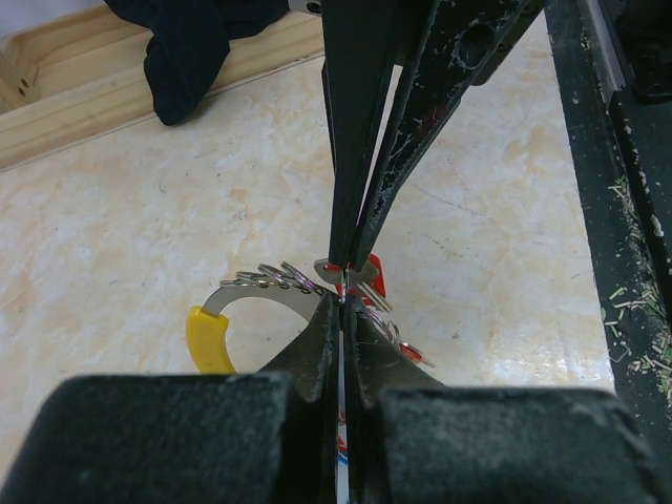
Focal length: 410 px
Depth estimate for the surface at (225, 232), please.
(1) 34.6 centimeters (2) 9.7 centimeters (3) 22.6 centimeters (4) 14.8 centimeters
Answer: 1
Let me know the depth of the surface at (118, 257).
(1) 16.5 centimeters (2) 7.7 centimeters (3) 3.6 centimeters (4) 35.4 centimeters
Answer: 4
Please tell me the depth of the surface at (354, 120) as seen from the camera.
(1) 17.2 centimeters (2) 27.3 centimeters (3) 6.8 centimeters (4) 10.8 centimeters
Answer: 4
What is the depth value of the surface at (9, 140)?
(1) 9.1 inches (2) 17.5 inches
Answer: 2
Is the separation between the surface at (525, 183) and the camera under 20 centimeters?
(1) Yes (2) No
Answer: 2
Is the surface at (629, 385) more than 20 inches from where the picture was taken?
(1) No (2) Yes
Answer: 1
